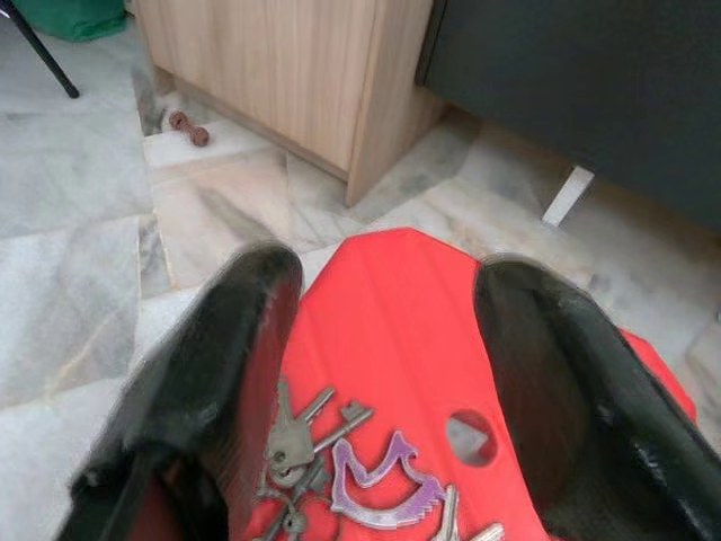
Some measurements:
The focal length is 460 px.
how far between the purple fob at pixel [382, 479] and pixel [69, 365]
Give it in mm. 623
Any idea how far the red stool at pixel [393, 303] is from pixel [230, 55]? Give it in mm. 732
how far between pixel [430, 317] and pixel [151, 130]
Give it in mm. 909
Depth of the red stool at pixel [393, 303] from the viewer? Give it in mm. 302
